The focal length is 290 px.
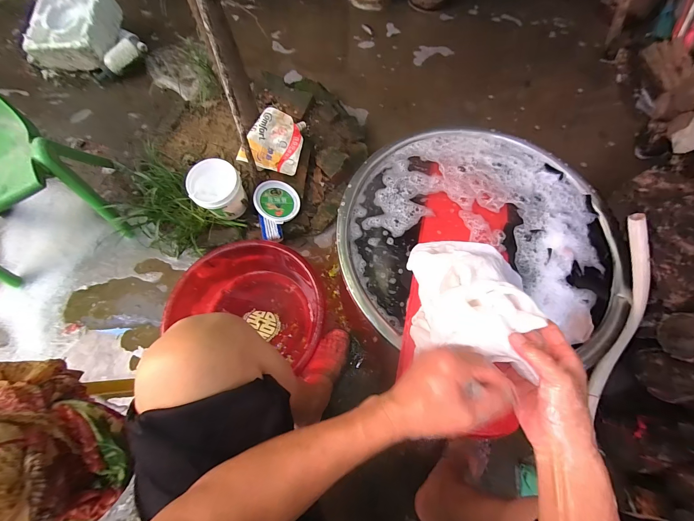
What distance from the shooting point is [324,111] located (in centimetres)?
99.0

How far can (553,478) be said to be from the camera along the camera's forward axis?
0.922 feet

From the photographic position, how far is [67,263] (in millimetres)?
803

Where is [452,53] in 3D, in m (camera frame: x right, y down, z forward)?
(0.409, -0.802, 1.137)

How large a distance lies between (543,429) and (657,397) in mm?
537

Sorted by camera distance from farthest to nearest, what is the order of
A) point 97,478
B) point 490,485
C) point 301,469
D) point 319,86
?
point 319,86 → point 490,485 → point 97,478 → point 301,469

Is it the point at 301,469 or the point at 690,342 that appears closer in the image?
the point at 301,469

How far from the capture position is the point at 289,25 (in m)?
1.191

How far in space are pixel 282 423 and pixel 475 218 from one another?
1.955 ft

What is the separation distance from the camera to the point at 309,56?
1.191 meters

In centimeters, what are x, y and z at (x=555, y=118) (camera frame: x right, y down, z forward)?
(73.6, -50.2, 103.4)

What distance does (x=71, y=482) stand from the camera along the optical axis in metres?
0.354

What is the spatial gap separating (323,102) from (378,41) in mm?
428

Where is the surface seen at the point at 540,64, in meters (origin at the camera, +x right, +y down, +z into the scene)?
(0.752, -0.764, 1.141)

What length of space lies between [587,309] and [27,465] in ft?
2.911

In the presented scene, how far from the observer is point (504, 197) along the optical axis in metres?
0.708

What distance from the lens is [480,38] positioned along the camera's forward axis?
116.2cm

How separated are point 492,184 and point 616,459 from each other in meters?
0.653

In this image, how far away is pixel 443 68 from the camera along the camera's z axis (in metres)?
1.129

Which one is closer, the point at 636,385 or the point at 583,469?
the point at 583,469

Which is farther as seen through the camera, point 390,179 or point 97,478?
point 390,179

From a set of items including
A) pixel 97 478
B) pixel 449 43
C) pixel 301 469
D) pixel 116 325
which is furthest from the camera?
pixel 449 43

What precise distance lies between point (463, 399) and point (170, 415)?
269 mm
